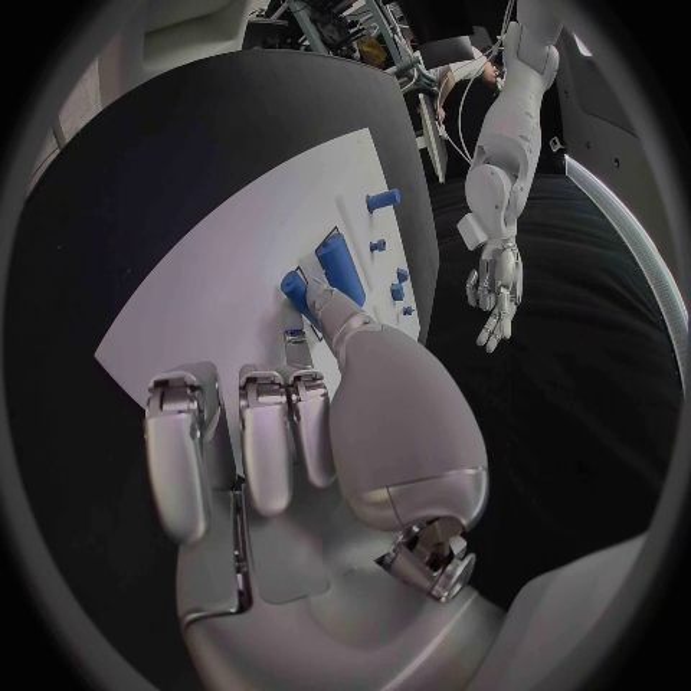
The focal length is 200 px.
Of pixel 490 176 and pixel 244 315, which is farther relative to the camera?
pixel 490 176

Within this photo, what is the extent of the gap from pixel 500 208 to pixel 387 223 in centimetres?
19.8

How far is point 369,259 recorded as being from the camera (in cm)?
24.6

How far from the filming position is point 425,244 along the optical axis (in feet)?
1.74

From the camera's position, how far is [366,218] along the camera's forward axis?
23.8 centimetres

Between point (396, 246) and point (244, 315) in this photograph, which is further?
point (396, 246)

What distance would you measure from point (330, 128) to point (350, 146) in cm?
3.7

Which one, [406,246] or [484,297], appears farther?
[406,246]

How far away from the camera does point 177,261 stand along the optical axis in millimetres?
90

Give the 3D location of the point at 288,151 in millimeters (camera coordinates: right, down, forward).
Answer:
(-49, -147, 144)

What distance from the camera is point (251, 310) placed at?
0.13m

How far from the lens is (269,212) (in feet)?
0.45

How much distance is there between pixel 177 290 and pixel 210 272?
2.4 cm

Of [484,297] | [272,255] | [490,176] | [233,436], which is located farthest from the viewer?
[484,297]

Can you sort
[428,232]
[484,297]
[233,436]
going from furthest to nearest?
[428,232], [484,297], [233,436]

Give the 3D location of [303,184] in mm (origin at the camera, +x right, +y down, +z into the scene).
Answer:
(-36, -123, 159)

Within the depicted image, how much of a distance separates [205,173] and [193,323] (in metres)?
0.09

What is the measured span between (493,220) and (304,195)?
0.31m

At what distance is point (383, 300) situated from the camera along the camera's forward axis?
11.38 inches

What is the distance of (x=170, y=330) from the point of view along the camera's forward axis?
8.9cm

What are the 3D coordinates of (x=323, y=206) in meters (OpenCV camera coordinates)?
(-0.018, -0.115, 0.180)

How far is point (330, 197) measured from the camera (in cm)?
18.7
